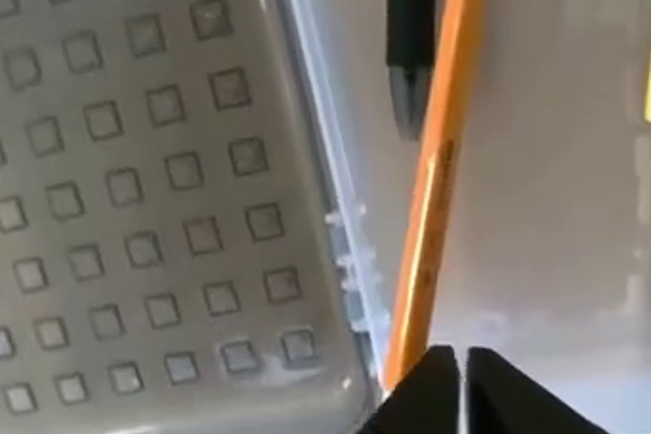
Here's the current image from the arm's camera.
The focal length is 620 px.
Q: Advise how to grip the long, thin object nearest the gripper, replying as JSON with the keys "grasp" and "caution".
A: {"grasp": "close the jaws across its narrow width", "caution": "avoid catching the edge of the plastic container beside it"}
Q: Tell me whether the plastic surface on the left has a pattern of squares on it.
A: Yes, it has rows of small squares.
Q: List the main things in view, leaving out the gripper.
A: orange pencil, black pen, clear plastic container with a grid of squares
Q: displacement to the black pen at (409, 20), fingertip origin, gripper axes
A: Left 0.011 m; up 0.061 m; forward 0.049 m
